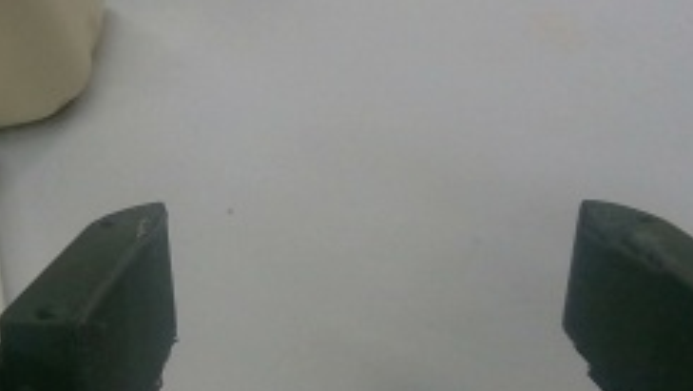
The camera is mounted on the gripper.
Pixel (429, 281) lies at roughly 16.3 centimeters from the camera.
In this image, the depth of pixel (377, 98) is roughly 20.7 centimeters.
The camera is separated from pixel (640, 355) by 8.2 centimeters.
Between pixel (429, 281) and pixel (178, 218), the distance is 7.5 centimeters.
